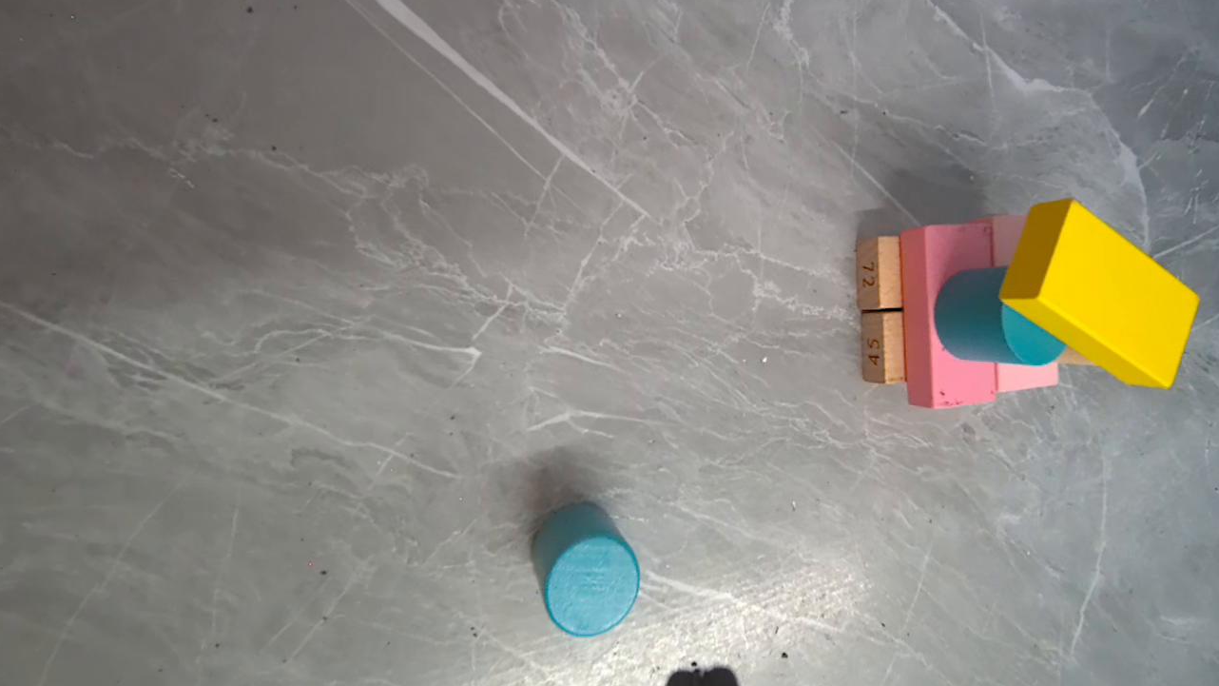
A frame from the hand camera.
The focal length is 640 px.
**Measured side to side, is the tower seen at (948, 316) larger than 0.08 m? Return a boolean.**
False

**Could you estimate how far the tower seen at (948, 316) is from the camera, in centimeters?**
21.7

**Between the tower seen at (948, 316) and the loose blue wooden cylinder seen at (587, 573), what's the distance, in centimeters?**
14.0

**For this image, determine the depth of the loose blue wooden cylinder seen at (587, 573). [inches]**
7.3

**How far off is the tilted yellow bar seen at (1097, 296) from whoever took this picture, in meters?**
0.186

